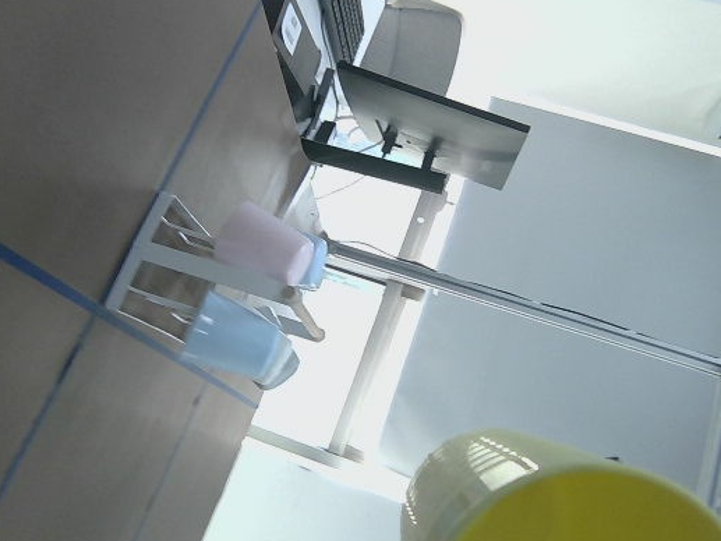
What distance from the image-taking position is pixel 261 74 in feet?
2.471

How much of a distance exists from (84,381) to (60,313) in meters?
0.088

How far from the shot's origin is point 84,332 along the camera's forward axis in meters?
0.558

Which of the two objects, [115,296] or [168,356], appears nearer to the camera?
[115,296]

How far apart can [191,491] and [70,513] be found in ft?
1.000

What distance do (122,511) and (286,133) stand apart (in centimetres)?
50.7

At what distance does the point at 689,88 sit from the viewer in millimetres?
2458

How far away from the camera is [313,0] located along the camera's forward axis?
1.102m

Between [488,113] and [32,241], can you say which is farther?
[488,113]

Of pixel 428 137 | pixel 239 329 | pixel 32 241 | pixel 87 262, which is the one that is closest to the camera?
pixel 32 241

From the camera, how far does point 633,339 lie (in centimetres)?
136.4

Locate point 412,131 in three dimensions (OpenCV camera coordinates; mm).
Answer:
(94, -252, 1172)

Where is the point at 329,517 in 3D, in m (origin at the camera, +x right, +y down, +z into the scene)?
(-0.113, 0.909, 2.407)

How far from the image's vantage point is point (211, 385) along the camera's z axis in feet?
2.880

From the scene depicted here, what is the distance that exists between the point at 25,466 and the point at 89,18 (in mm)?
354

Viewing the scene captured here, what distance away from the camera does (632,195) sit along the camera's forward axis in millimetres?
2657

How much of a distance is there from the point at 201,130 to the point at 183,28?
111 millimetres

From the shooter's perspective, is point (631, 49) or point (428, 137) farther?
point (631, 49)

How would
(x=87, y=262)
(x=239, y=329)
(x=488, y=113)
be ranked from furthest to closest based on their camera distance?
(x=488, y=113), (x=239, y=329), (x=87, y=262)

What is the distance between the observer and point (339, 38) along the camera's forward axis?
1.238m

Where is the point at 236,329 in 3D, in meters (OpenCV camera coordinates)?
(-0.121, 0.058, 0.636)

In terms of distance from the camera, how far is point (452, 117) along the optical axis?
1032mm

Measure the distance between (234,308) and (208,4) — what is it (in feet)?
0.964
